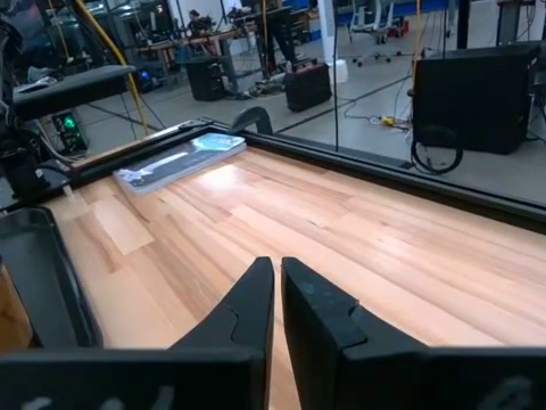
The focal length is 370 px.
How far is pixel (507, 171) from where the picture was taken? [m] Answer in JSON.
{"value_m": 2.122}
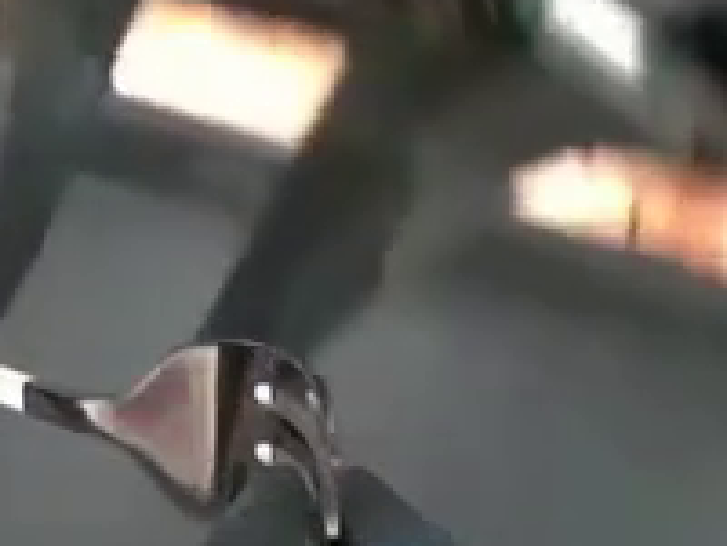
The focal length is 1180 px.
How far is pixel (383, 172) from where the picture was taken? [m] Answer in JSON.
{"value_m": 0.169}
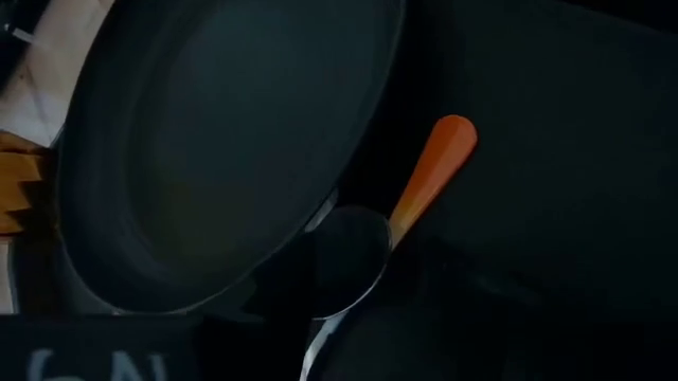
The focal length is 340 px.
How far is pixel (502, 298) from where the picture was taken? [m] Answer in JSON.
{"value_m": 0.065}
